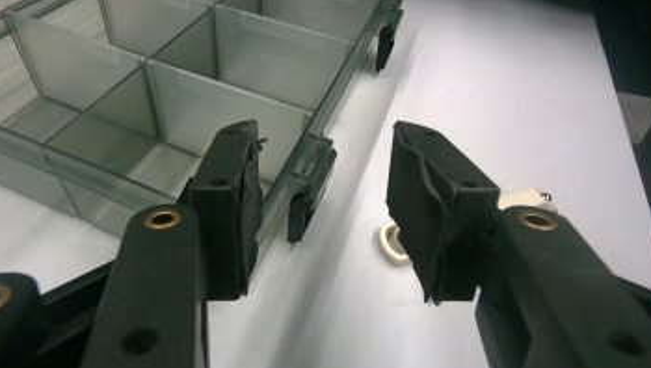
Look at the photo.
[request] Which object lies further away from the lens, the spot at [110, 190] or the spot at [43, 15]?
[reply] The spot at [43, 15]
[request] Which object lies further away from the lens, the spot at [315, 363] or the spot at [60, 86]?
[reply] The spot at [60, 86]
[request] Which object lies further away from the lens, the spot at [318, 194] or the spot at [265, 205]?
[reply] The spot at [318, 194]
